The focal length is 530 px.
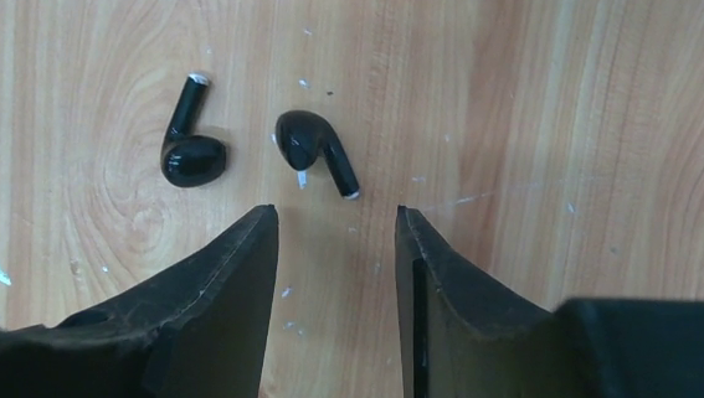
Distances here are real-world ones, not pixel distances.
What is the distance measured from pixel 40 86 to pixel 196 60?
0.05m

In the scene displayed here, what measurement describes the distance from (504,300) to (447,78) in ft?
0.29

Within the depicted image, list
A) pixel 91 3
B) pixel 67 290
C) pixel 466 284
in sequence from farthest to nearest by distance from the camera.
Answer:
1. pixel 67 290
2. pixel 91 3
3. pixel 466 284

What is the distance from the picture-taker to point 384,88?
0.15m

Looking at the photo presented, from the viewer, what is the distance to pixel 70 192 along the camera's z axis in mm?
160

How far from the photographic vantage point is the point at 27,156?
0.517 ft

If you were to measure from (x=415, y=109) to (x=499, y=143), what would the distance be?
0.03 metres

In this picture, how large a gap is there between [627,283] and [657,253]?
1.3cm

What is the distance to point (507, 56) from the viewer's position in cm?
15.4

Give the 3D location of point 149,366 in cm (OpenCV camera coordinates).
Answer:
(-2.3, 1.9, 6.1)

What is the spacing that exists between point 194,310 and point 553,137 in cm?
12.1

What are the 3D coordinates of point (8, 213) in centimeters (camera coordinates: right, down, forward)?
(-10.5, 0.4, 16.2)

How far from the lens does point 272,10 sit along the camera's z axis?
149 millimetres

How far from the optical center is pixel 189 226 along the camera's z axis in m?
0.16

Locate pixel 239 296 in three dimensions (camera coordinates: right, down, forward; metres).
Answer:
(-0.021, 0.018, 0.102)

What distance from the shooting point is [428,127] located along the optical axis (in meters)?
0.16

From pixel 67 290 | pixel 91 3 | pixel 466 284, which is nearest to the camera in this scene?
pixel 466 284

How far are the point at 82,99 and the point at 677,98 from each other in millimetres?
177

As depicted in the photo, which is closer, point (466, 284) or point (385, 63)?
point (466, 284)

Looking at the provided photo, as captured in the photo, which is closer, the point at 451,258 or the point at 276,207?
the point at 451,258

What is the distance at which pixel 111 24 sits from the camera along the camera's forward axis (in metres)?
0.15

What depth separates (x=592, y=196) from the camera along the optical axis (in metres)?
0.16

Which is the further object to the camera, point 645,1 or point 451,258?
point 645,1
